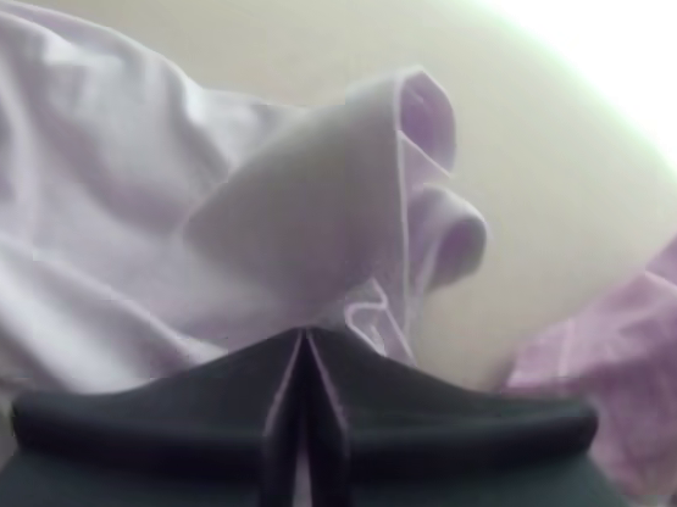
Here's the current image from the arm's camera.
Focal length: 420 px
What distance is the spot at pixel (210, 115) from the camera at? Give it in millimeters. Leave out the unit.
172
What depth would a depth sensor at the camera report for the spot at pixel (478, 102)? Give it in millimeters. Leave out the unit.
234
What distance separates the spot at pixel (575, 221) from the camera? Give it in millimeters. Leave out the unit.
210
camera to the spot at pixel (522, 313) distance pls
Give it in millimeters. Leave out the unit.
180
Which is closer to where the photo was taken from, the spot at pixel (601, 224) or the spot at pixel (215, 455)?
spot at pixel (215, 455)
